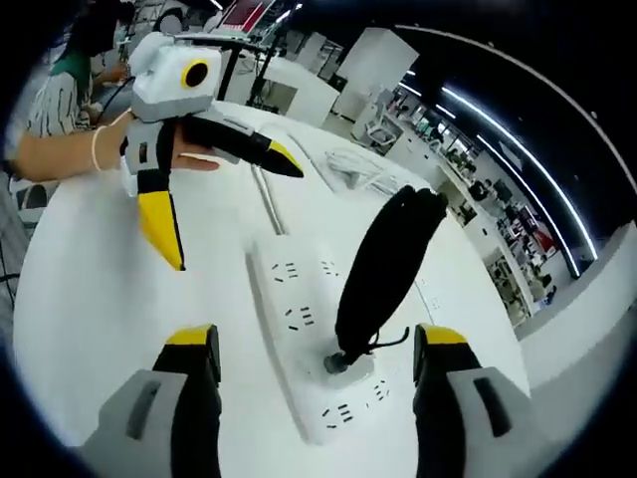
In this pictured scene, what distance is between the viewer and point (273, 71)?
4.549ft

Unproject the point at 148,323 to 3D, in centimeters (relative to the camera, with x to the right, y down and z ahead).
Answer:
(-14.2, 7.2, 12.3)

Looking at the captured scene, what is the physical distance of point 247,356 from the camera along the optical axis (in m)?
0.154

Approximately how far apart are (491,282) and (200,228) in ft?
3.015

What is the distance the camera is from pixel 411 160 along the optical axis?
2.395m

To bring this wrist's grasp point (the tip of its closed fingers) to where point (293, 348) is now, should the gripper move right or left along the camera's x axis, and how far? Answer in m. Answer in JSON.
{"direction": "left", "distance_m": 0.032}

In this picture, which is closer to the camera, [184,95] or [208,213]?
[184,95]

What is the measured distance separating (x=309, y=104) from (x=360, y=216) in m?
1.864

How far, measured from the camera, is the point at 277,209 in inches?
11.36

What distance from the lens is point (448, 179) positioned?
2.265 meters

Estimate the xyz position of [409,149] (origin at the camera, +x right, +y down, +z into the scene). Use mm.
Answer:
(1226, -1167, 2434)

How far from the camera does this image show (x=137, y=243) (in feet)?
0.508

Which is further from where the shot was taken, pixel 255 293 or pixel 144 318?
pixel 255 293

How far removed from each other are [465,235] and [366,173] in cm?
62.5

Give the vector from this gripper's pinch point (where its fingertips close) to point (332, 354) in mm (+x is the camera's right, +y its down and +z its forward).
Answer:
(3, 53, 47)

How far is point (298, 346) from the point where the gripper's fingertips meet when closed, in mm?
62

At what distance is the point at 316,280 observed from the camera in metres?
0.214

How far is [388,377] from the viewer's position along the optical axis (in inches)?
7.58

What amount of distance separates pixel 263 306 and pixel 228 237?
0.087m

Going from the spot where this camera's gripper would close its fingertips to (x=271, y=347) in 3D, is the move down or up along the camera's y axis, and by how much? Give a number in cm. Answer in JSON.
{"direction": "down", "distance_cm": 4.3}

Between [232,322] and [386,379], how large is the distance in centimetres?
17.9

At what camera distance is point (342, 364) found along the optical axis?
0.157 meters

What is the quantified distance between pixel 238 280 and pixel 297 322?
7.1 cm

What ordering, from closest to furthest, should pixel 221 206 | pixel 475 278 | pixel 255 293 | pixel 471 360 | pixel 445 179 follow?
pixel 471 360, pixel 255 293, pixel 221 206, pixel 475 278, pixel 445 179

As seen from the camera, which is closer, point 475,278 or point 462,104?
point 475,278

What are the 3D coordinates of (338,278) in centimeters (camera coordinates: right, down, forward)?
(2.4, 4.6, 23.1)

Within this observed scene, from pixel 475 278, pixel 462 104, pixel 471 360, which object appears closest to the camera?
pixel 471 360
